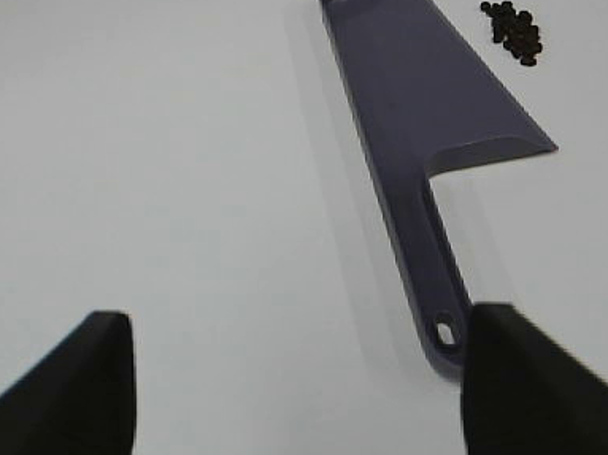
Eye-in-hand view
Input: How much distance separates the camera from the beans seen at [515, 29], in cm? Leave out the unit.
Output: 55
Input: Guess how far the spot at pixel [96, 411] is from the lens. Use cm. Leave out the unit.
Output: 10
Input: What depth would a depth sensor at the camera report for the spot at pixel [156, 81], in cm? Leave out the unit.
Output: 55
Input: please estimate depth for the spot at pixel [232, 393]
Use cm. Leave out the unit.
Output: 40
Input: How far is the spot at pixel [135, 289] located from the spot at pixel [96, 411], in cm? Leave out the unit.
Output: 35
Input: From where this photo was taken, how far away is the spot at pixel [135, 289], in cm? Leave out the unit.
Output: 45
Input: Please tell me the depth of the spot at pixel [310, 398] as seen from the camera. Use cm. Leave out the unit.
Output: 40
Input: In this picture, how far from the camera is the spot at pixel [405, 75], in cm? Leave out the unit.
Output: 53
